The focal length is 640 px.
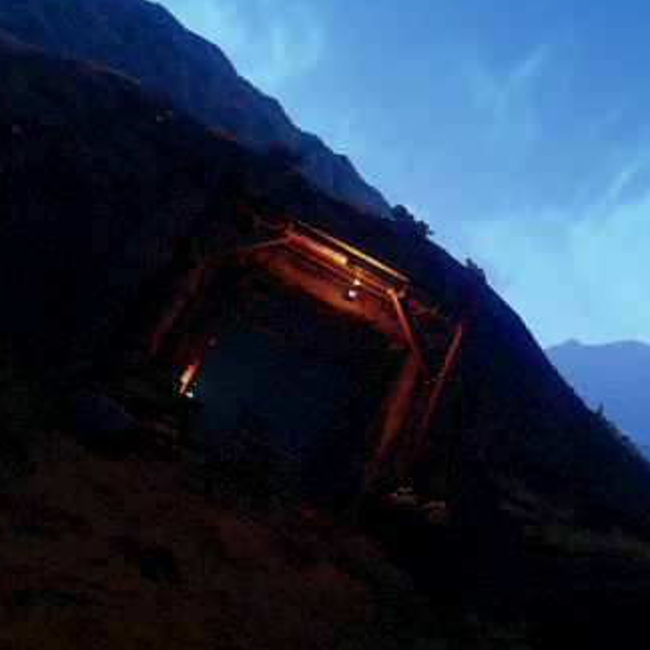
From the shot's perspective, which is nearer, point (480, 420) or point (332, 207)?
point (480, 420)

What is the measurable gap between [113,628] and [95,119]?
1439cm

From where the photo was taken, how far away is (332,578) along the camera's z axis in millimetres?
8055

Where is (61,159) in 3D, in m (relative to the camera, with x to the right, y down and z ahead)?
(-5.37, -3.29, 13.28)

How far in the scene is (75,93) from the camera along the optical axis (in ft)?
53.6

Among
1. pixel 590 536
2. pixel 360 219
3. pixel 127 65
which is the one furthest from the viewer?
pixel 127 65

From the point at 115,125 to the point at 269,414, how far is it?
16335mm

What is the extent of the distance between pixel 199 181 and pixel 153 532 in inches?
400

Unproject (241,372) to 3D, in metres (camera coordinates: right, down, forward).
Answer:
(-3.63, 2.12, 27.46)

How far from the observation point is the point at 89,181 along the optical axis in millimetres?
13407

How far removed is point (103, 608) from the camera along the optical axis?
12.2ft

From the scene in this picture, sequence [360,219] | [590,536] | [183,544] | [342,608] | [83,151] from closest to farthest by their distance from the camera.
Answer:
[183,544] → [342,608] → [590,536] → [83,151] → [360,219]

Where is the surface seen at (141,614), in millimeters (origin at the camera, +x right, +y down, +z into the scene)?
(-1202, 1895, 3959)

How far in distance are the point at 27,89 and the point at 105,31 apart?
25431 millimetres

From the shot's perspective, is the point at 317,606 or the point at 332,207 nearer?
the point at 317,606

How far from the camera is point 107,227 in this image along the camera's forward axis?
518 inches

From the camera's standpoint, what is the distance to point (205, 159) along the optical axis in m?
15.4

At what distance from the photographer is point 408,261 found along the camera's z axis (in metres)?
16.4

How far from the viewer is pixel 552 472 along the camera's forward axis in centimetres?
1312

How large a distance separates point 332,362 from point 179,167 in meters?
6.69

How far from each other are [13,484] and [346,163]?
47822 mm

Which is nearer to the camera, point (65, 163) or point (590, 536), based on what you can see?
point (590, 536)

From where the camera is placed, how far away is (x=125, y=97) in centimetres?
1698
